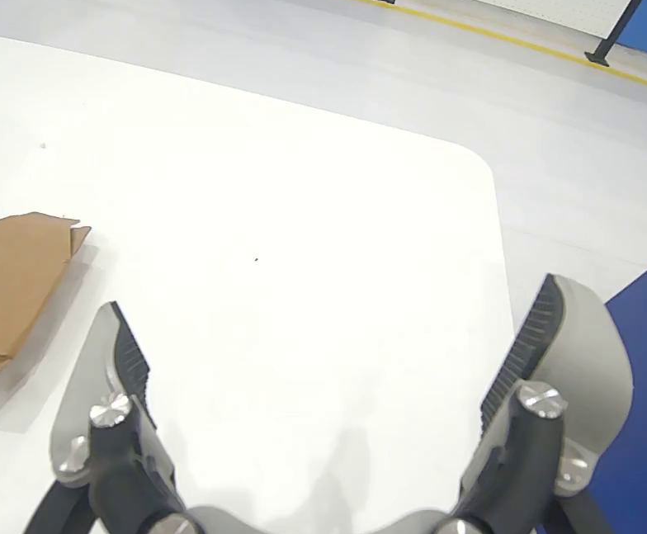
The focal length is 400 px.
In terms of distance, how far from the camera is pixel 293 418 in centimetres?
26.7

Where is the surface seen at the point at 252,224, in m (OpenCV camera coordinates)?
(-0.061, -0.039, 0.371)

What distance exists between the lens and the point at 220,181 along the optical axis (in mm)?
400

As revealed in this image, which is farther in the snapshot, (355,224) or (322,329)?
(355,224)

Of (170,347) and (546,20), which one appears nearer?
(170,347)

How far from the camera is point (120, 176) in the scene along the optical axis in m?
0.380

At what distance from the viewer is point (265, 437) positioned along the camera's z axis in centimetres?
25.6

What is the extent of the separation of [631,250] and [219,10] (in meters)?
2.421

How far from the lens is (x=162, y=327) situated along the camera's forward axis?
0.291 metres

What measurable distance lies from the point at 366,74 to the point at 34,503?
2230 mm

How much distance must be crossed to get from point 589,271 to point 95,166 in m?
1.669

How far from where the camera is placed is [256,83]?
186.0 cm

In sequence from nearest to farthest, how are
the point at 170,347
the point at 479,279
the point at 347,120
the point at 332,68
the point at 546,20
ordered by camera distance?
the point at 170,347 → the point at 479,279 → the point at 347,120 → the point at 332,68 → the point at 546,20

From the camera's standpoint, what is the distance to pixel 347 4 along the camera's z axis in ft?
8.559

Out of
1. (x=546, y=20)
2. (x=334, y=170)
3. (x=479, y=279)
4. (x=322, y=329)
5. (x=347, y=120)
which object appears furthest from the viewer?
(x=546, y=20)

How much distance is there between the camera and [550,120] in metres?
2.122

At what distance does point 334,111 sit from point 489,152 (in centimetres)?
73.3

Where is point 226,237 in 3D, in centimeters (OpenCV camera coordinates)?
(-8.3, -2.7, 35.7)

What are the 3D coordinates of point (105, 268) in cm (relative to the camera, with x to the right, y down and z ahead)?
(-17.4, 0.1, 31.3)

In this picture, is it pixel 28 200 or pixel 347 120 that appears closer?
pixel 28 200

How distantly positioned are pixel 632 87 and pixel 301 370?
3290 millimetres

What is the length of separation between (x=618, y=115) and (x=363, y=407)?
2802 mm

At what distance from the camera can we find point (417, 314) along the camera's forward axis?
0.342m
